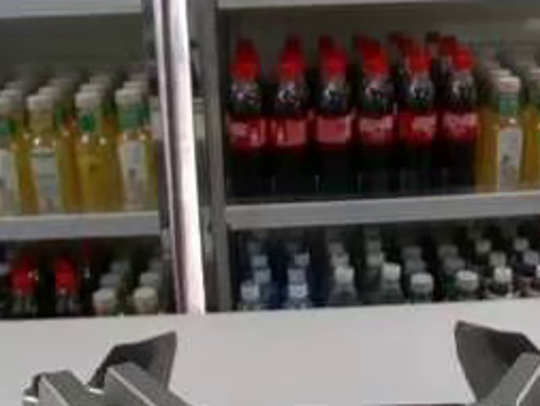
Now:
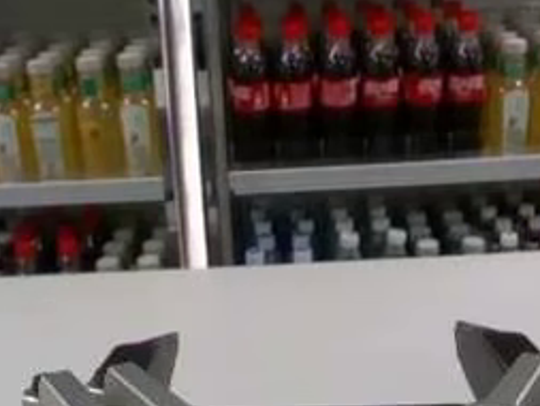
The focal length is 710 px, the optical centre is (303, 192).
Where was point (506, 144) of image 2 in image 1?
[500, 180]
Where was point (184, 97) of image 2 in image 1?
[182, 132]
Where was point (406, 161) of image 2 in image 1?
[400, 197]
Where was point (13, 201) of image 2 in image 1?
[12, 234]
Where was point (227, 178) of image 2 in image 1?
[223, 213]
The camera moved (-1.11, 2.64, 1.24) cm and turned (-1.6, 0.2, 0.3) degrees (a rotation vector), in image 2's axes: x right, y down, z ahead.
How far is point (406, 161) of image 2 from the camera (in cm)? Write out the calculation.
In image 1: (400, 197)
Lens distortion: small
Corrected for the turn = (400, 197) rotated by (1.6, -0.2, -0.3) degrees = (397, 177)
Shift in y = 177 − 161 = 16 px
Pixels from centre = 177 − 192 = -15 px
Depth = (focal length × move down − pixels from centre × move ahead) / shift = (710 × 2.64 − (-15) × 1.24) / 16 = (1874.4 − (-18.6)) / 16 = 1893 / 16 = 118.3 cm
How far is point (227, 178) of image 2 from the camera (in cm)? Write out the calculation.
In image 1: (223, 213)
Lens distortion: small
Corrected for the turn = (223, 213) rotated by (1.6, -0.2, -0.3) degrees = (221, 194)
Shift in y = 194 − 178 = 16 px
Pixels from centre = 194 − 192 = 2 px
Depth = (focal length × move down − pixels from centre × move ahead) / shift = (710 × 2.64 − 2 × 1.24) / 16 = (1874.4 − 2.48) / 16 = 1871.92 / 16 = 117.0 cm
